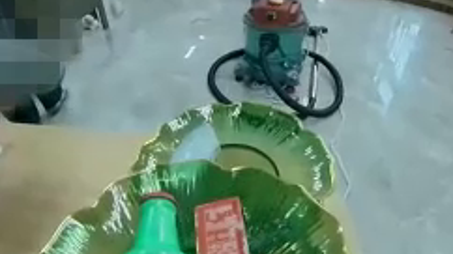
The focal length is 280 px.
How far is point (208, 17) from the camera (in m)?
2.12
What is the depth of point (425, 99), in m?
1.43
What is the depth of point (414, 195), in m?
1.01
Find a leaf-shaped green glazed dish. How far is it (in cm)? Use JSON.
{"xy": [249, 133], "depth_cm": 32.5}
